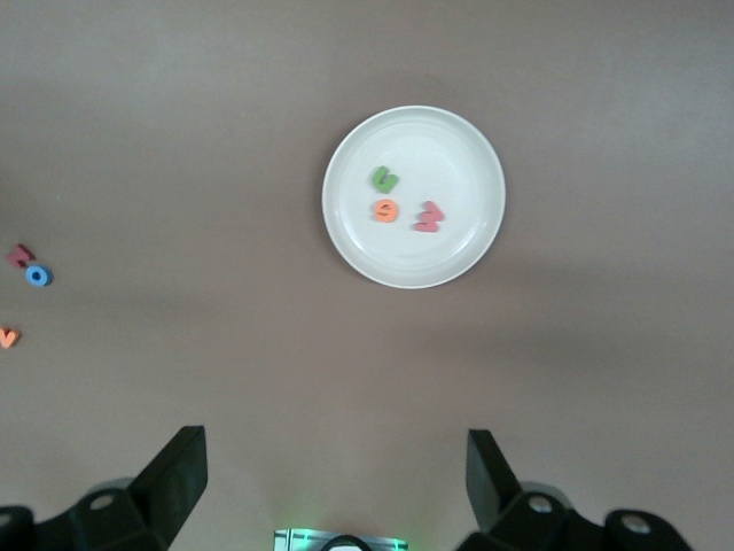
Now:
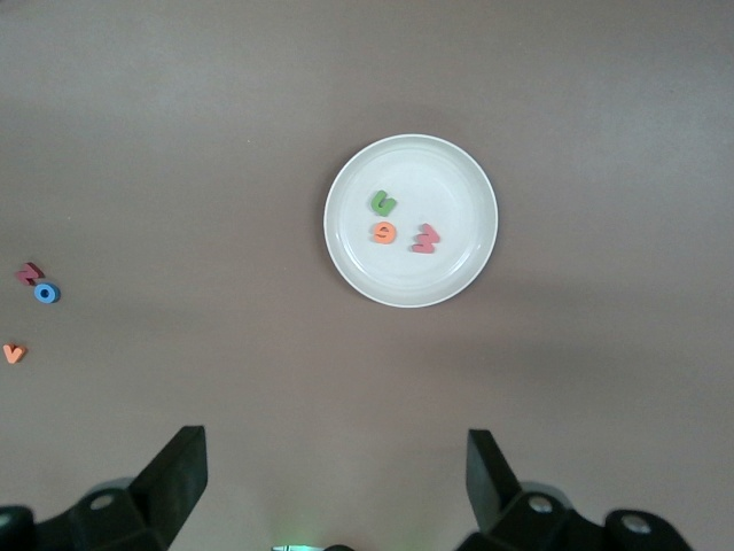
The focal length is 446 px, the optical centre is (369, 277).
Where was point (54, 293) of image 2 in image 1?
[46, 276]
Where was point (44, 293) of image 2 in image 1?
[35, 275]
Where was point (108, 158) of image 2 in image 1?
[97, 135]
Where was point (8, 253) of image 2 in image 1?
out of view
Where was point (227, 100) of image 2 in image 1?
[220, 71]
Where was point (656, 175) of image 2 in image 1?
[672, 147]
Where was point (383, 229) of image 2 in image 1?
[385, 206]
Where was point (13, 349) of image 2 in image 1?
[6, 333]
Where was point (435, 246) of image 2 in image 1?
[439, 224]
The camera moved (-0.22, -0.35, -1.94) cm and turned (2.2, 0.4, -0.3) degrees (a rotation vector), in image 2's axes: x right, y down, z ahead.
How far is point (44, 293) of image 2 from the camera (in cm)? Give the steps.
Match in image 1: (35, 275)
Lens distortion: small
With the camera's turn undone = (35, 275) rotated by (-2.2, -0.4, 0.3) degrees = (30, 290)
Parallax in x = 30 - 44 = -14 px
Pixels from centre = 30 - 369 = -339 px
Depth = (focal length · move right - pixels from centre · move ahead) / parallax = (446 · (-0.22) - (-339) · (-1.94)) / (-14) = (-98.12 - 657.66) / (-14) = -755.78 / (-14) = 54.0 cm
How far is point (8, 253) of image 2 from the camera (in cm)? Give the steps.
Match in image 1: out of view, so can't triangulate
Depth ≈ 54.1 cm
